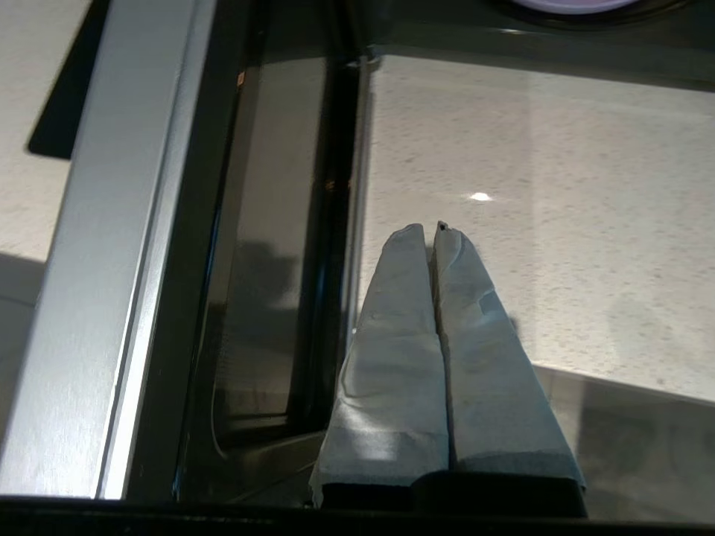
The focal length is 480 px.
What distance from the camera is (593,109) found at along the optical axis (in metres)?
0.415

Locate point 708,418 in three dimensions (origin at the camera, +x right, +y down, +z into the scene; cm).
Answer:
(26.3, 11.2, 34.4)

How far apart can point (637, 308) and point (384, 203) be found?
221 millimetres

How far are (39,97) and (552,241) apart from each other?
0.524 m

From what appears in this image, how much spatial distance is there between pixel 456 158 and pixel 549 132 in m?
0.085

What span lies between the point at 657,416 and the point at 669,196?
0.586 feet

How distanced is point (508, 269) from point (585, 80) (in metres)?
0.193

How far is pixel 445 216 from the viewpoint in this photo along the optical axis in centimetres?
40.7

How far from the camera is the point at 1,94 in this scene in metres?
0.513

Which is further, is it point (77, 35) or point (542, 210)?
point (77, 35)

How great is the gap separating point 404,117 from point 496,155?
0.090 metres

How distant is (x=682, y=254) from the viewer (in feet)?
1.224

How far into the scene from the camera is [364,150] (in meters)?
0.434

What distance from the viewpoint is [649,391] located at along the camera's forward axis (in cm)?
35.1

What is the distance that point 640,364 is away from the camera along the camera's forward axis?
0.356m

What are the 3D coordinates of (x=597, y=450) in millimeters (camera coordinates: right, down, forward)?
(179, 136, 348)

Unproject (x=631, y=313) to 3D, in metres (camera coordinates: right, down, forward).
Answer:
(0.216, 0.035, 0.367)

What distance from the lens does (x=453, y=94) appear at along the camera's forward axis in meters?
0.436

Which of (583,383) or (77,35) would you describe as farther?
(77,35)

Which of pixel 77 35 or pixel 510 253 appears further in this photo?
pixel 77 35

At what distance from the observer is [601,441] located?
349 millimetres
